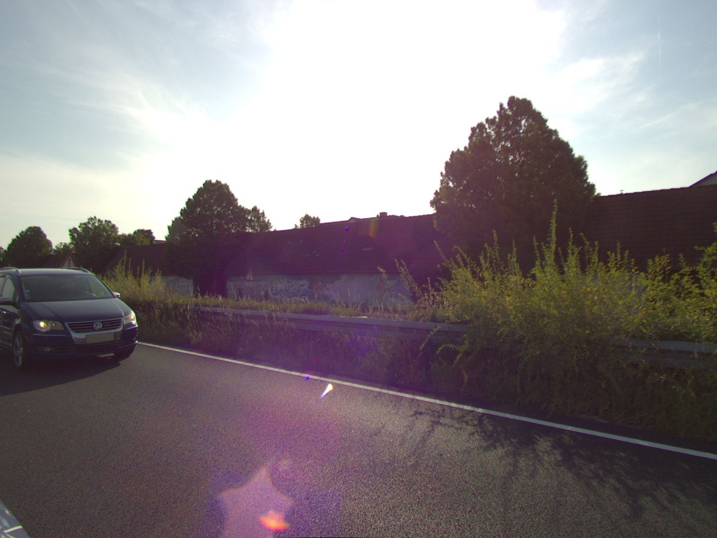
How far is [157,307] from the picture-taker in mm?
11880

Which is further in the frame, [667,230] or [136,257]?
[136,257]

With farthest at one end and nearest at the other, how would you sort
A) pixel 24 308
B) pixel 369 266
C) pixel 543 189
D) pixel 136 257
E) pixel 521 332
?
pixel 136 257 → pixel 369 266 → pixel 543 189 → pixel 24 308 → pixel 521 332

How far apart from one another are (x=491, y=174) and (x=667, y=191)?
29.4 ft

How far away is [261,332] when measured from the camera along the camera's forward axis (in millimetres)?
9262

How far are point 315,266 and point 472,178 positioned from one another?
15.7m

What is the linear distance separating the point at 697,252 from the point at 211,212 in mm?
35862

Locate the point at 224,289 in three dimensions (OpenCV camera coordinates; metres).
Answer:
(-14.29, 2.13, 46.72)

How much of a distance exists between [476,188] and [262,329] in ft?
53.9

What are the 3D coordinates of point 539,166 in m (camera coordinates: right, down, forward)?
(8.69, -4.82, 22.17)

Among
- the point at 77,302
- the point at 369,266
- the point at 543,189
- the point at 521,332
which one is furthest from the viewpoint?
the point at 369,266

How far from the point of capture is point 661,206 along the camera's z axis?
76.2ft

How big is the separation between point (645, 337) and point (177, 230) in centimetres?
4127

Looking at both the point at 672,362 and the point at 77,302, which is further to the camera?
the point at 77,302

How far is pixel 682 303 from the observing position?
484cm

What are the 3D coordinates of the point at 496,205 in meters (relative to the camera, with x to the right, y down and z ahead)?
(6.68, -3.01, 22.22)

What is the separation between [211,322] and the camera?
1049cm

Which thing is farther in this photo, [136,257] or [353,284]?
[136,257]

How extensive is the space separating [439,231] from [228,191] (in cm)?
2400

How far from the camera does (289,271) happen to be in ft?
119

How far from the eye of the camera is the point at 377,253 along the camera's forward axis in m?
32.0

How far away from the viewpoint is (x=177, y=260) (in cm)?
4139

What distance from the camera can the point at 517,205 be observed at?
21.5 metres
